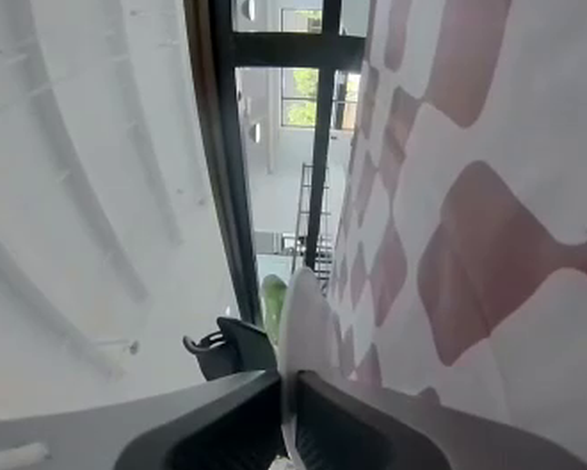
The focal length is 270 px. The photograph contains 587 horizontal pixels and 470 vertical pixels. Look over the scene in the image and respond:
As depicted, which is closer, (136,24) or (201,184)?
(136,24)

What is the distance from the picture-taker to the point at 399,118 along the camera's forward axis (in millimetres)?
212

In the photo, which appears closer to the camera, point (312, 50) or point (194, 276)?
point (312, 50)

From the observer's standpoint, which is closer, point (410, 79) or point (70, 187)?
point (410, 79)

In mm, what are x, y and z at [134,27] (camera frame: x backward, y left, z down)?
(-3339, 2510, -3304)

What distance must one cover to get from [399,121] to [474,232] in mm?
145

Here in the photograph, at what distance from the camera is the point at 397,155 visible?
0.217m

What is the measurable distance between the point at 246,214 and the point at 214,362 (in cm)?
62.2

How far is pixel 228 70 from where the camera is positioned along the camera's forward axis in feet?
1.515

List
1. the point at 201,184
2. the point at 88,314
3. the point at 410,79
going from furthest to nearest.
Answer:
the point at 201,184 > the point at 88,314 > the point at 410,79

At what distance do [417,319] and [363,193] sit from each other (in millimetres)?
223

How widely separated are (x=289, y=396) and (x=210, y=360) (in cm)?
98.7

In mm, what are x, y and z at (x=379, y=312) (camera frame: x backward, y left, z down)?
(-237, -80, 71)

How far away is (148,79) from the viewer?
398.8 cm

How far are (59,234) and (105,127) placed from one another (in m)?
1.687

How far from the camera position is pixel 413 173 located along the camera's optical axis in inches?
7.12

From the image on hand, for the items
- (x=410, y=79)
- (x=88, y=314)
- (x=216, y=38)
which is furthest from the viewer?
(x=88, y=314)

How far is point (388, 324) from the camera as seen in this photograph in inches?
8.19

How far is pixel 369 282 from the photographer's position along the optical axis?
0.289m

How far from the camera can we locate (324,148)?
1.859ft

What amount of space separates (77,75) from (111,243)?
2461mm

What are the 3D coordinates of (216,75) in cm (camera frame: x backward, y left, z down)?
(-46.5, 14.7, -30.3)

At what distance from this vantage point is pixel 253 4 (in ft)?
15.461
